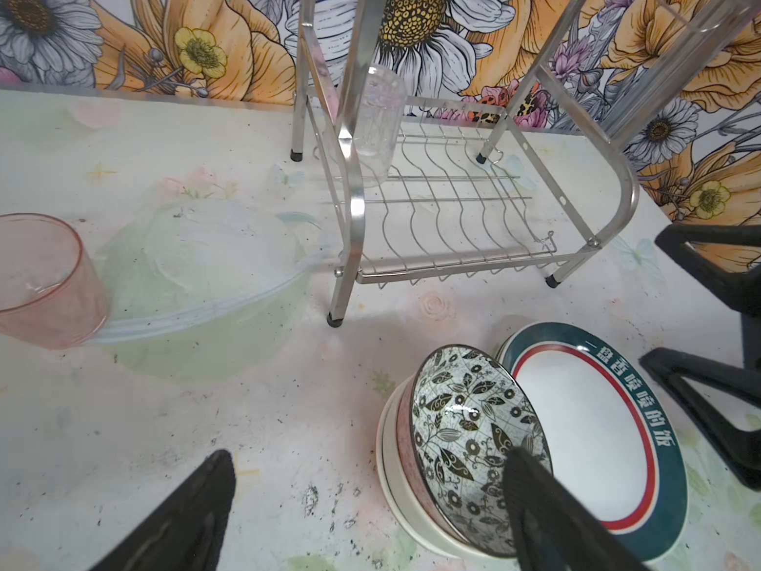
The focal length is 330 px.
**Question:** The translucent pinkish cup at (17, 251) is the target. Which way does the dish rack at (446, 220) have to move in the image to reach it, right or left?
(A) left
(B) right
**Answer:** A

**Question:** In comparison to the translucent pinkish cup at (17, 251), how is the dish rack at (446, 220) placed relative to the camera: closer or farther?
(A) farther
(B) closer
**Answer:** A

